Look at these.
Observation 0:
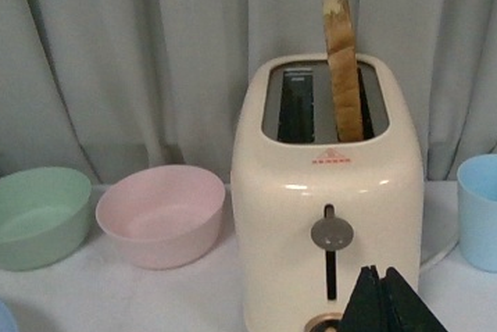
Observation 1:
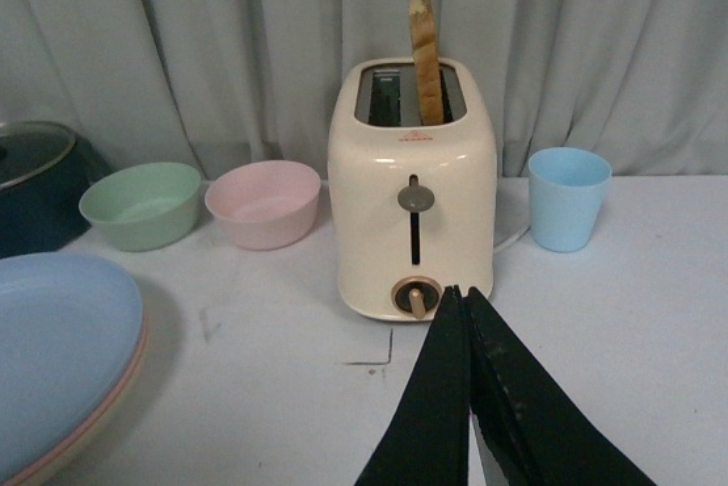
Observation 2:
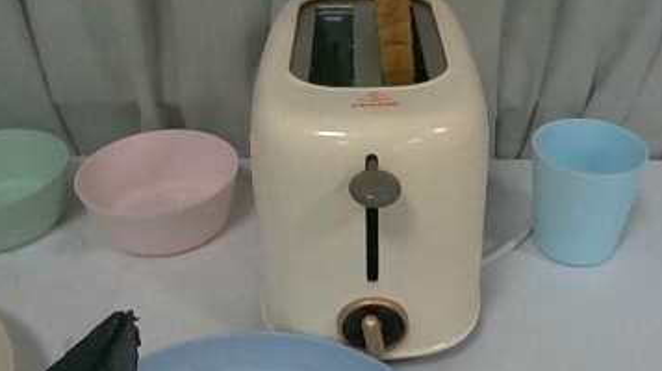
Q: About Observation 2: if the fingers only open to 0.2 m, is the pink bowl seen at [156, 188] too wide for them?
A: no
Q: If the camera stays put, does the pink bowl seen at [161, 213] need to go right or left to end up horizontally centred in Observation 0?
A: right
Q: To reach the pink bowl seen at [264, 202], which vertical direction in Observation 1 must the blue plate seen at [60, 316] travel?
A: up
